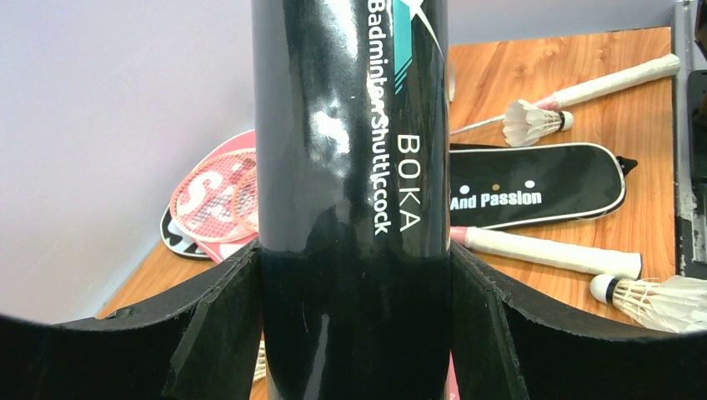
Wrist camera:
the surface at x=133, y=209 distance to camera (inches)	24.1
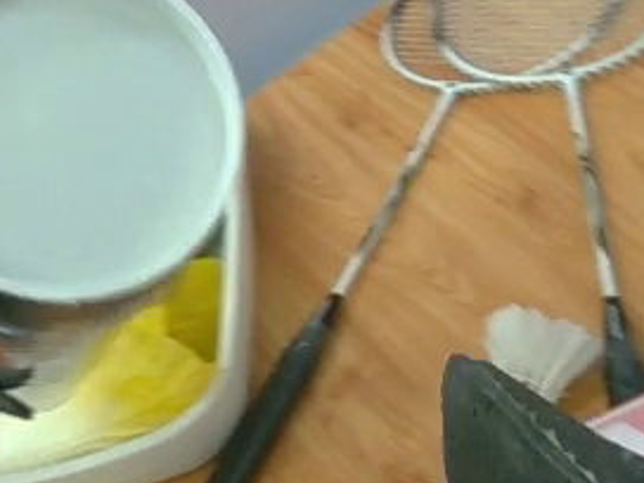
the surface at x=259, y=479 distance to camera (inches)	25.8
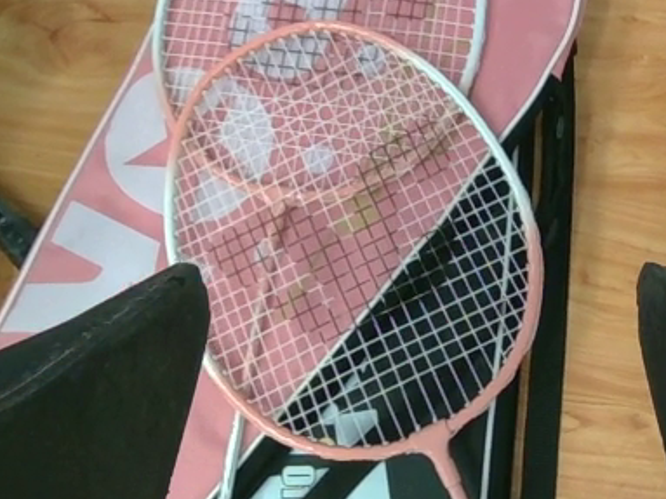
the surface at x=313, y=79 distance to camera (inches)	17.0
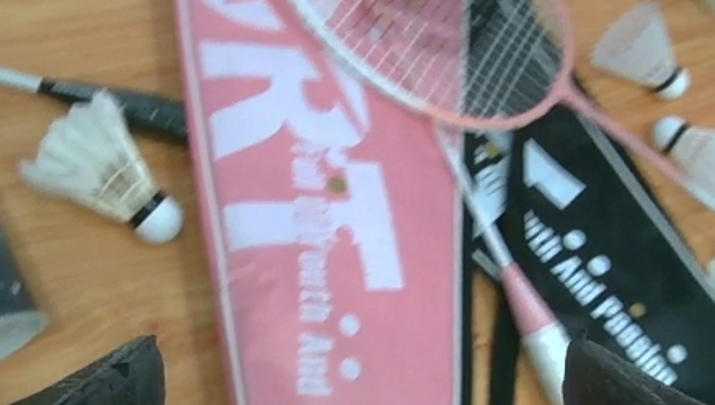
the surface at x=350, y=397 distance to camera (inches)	14.4
